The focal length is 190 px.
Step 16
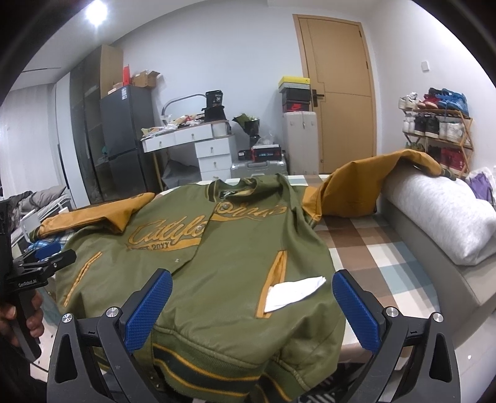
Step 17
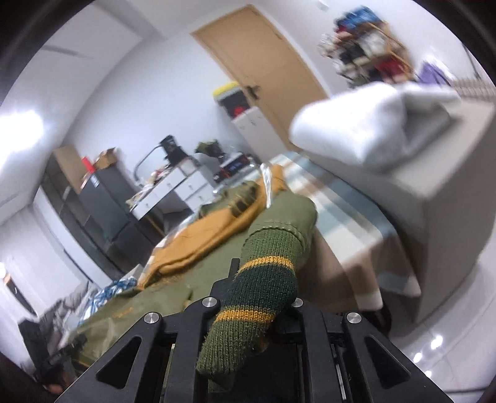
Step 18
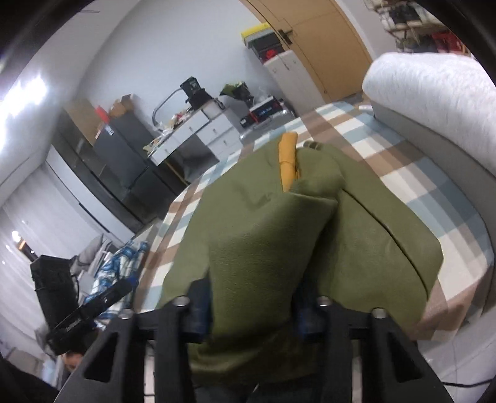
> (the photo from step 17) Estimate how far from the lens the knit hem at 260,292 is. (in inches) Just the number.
3.2
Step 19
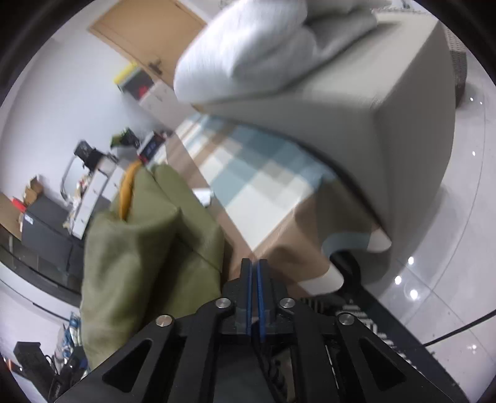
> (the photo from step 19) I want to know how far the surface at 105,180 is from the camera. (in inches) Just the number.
50.2
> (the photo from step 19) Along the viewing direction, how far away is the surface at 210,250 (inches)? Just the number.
5.0
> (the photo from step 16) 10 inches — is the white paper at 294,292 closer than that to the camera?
yes
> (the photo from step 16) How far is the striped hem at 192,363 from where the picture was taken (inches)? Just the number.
5.3
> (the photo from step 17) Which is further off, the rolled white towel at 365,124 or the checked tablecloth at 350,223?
checked tablecloth
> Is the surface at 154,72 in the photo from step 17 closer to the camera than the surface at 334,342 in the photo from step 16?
no
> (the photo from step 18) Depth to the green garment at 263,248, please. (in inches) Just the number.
3.5
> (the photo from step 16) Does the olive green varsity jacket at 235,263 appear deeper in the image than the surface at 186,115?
no
